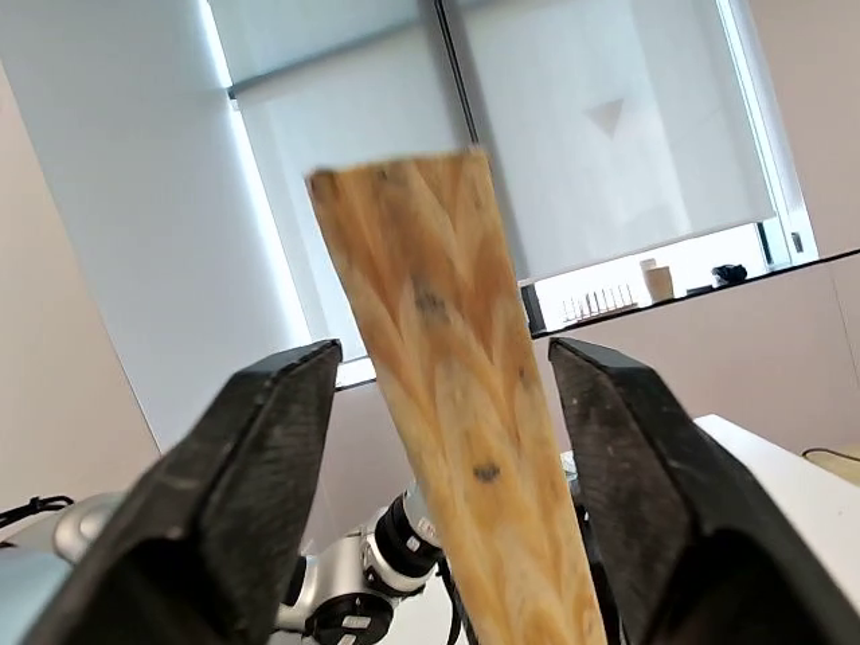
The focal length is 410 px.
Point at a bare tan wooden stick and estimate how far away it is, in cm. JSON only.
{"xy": [410, 227], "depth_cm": 9.7}
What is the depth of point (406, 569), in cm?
32.1
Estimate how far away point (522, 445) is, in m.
0.10
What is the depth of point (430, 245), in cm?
9.8
